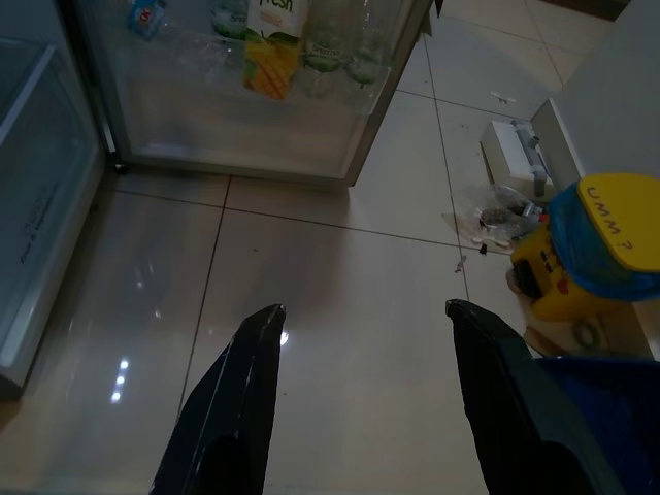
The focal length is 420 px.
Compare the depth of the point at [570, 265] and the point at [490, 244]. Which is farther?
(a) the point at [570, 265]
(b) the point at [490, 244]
(b)

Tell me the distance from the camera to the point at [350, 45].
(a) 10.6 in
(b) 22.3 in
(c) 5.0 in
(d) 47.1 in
(b)

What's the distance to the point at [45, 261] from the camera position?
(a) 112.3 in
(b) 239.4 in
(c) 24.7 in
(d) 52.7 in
(c)

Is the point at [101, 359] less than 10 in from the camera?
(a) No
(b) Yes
(a)

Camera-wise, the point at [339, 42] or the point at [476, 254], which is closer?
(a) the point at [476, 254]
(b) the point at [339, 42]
(b)

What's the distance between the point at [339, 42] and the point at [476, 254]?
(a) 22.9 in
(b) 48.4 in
(a)

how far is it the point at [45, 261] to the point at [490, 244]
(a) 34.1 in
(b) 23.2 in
(a)

